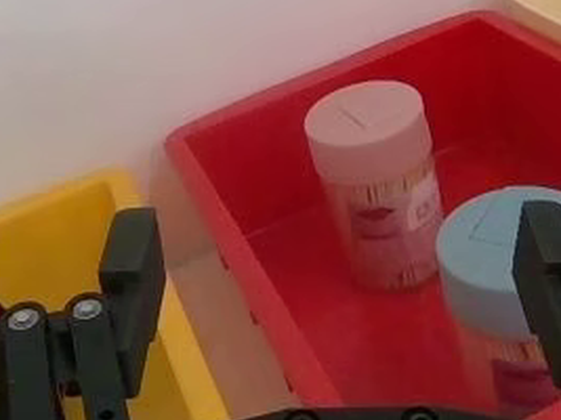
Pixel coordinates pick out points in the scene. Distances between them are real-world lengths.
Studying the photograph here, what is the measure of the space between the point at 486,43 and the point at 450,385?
7.15 inches

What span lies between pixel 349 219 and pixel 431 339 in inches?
2.32

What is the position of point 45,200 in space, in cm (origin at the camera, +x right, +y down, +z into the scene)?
(-10.5, -0.5, 37.5)

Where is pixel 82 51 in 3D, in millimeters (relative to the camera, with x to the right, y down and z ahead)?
(-88, -71, 373)

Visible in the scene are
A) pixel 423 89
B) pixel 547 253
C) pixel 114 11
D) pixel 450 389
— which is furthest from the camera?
pixel 423 89

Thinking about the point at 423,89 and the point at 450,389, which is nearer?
the point at 450,389

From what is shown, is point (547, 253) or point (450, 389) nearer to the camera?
point (547, 253)

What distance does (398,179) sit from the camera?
330 mm

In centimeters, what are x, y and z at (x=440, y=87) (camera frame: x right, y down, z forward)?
(8.2, -6.3, 42.1)

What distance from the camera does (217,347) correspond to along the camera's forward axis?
376mm

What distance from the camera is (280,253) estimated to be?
40.7 centimetres

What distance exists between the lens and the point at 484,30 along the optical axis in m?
0.407

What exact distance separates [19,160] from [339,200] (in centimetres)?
15.0

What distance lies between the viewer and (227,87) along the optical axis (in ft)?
1.328

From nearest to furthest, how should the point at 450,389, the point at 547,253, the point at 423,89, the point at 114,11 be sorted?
the point at 547,253 → the point at 450,389 → the point at 114,11 → the point at 423,89

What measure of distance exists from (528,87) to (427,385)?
6.12 inches

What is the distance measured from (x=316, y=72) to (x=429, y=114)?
0.064m

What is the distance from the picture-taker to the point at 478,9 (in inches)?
17.23

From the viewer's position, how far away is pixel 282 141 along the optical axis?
1.338 ft

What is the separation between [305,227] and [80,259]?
0.109 metres

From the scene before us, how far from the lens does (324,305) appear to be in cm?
36.9

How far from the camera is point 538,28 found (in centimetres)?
38.1
